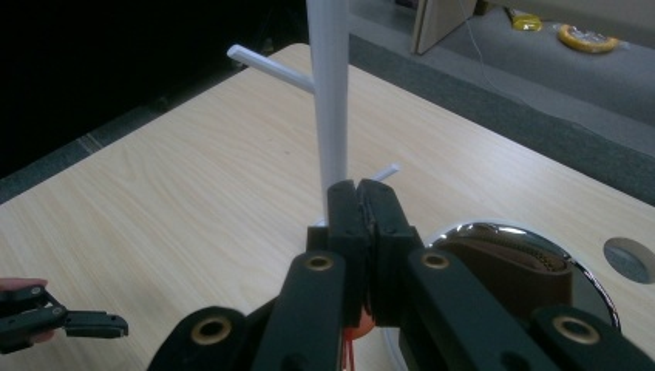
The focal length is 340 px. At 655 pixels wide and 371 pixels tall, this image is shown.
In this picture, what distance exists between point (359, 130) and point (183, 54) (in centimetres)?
120.3

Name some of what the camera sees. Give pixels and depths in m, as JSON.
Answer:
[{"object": "shiny bowl", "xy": [533, 258], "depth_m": 0.172}]

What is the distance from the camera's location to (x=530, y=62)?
1.753 metres

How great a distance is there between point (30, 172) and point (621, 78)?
8.747 ft

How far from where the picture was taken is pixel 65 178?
409 millimetres

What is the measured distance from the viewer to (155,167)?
16.38 inches

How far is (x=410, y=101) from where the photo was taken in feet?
1.595

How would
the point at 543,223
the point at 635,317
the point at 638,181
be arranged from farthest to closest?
1. the point at 638,181
2. the point at 543,223
3. the point at 635,317

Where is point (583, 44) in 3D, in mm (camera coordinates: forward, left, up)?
(1785, -1373, 756)

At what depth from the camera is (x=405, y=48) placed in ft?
6.098

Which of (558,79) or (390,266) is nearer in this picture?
(390,266)

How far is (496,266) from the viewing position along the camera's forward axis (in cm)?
17.9

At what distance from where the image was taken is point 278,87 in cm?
51.6

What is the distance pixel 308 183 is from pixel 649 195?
1450 mm

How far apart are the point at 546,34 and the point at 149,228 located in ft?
7.635

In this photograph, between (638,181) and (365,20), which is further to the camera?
(365,20)

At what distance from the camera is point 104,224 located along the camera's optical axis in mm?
365

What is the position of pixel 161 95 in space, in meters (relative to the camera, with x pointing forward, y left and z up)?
(1.397, 0.691, 0.377)
